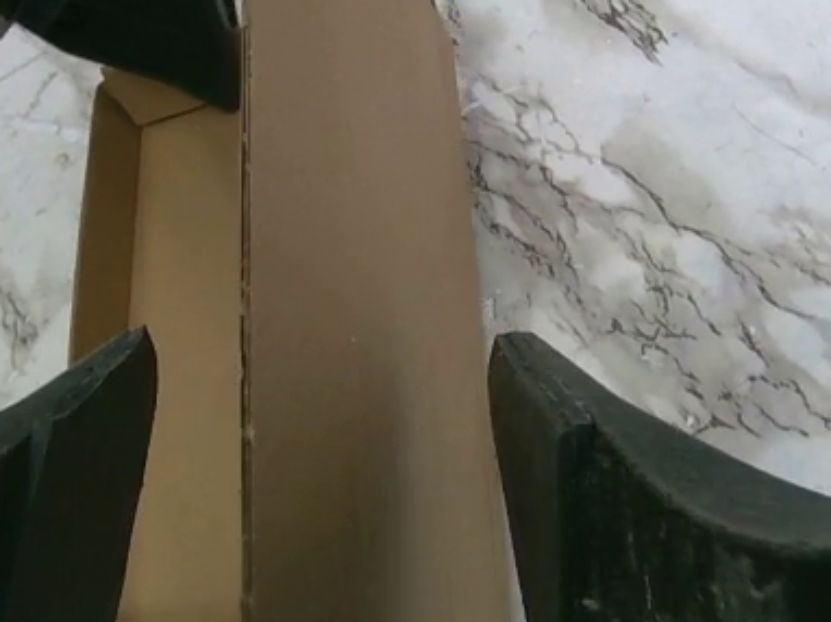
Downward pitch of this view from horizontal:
66 degrees
